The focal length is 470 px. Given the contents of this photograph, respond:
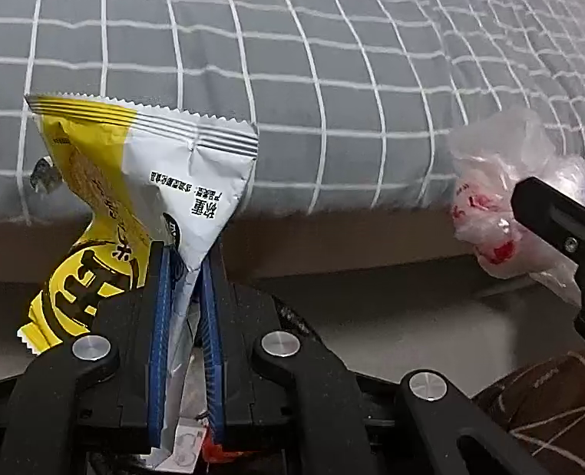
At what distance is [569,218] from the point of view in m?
0.15

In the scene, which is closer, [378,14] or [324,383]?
[324,383]

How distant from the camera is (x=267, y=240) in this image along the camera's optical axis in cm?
43.1

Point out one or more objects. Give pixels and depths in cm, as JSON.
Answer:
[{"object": "yellow-and-white foil snack wrapper", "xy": [140, 172], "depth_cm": 12.1}]

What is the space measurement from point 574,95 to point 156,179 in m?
0.52

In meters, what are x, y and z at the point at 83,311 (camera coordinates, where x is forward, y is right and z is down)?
(0.135, -0.063, 0.025)

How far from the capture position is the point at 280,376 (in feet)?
0.26

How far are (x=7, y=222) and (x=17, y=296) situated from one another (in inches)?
18.51

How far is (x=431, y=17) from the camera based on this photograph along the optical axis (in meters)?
0.41

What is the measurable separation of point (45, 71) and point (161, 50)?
7.9 cm

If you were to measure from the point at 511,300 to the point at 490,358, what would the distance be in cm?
14.9

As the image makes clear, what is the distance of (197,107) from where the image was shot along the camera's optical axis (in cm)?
28.4

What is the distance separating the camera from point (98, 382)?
0.07 m

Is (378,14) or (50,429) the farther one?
(378,14)

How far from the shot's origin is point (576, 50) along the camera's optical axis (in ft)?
1.69

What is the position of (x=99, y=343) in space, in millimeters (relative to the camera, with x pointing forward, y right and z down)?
(76, -32, 20)

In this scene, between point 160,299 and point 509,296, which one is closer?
point 160,299

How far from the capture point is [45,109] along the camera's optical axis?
126 mm
